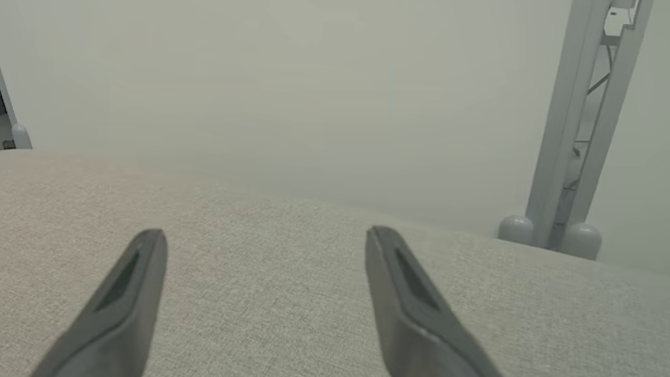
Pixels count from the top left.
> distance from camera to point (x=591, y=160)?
~61.0 cm
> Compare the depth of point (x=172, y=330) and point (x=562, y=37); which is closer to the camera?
point (x=172, y=330)
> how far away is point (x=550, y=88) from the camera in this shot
~58.4 cm
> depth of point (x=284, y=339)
~26.4 cm
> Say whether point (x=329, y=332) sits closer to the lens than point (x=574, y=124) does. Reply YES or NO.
YES
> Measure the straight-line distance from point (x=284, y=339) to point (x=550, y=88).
~45.4 cm
